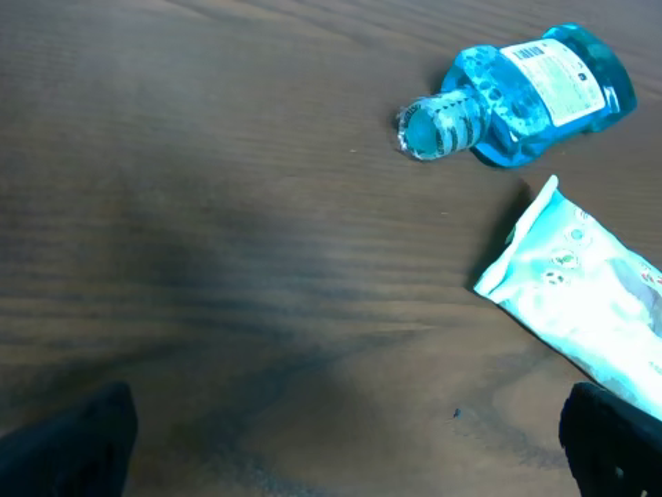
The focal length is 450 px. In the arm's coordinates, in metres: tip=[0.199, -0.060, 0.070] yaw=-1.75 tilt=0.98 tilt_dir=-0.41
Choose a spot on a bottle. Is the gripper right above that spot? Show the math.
Bottle: pixel (523, 95)
Spot straight below the gripper: (269, 440)
Error right in the image ≈ 0.117 m
Error up in the image ≈ 0.175 m
Image right, in the arm's axes = (cos(yaw), sin(yaw)) = (cos(-1.75), sin(-1.75)) = (-0.178, -0.984)
Image up, in the arm's axes = (-sin(yaw), cos(yaw)) = (0.984, -0.178)
Move = error right × image right + error up × image up = 0.117 × (-0.178, -0.984) + 0.175 × (0.984, -0.178) = (0.151, -0.146) m
Goal = tip + move = (0.199, -0.060) + (0.151, -0.146) = (0.350, -0.206) m
Length of the move = √(0.151² + (-0.146)²) = 0.210 m
Lined up (within 0.02 m)? 0.210 ≥ 0.02, so no
